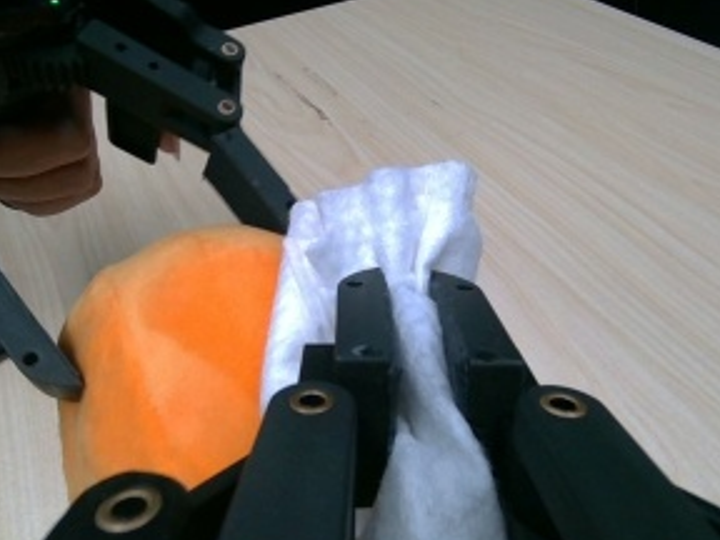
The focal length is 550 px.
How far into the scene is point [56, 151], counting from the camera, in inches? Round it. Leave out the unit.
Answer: 7
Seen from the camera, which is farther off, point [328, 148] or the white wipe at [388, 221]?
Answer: point [328, 148]
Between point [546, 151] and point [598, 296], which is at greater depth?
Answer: point [546, 151]
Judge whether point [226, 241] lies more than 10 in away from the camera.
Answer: No
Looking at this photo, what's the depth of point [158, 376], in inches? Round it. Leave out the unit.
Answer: 4
